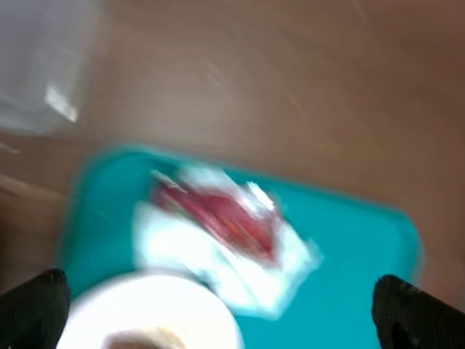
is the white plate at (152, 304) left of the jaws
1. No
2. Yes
2. Yes
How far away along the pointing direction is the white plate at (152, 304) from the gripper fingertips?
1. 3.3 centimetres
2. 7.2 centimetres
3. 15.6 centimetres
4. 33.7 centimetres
3. 15.6 centimetres
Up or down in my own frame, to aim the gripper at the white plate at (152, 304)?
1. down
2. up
1. down
